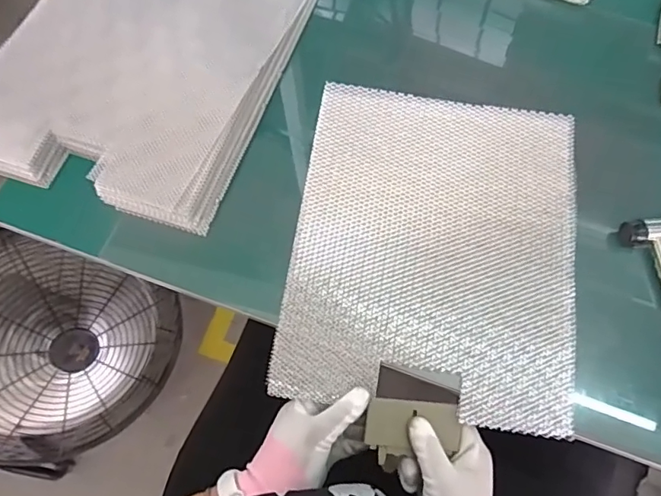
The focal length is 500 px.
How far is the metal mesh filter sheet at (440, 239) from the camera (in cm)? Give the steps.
Edge pixels: (469, 103), (471, 426)
Physical size ~ 32.1 cm
Apparent size = sqrt((471 - 469)**2 + (426 - 103)**2) = 323 px
Distance from the camera = focal length * physical size / apparent size = 500 * 32.1 / 323 = 49.7 cm
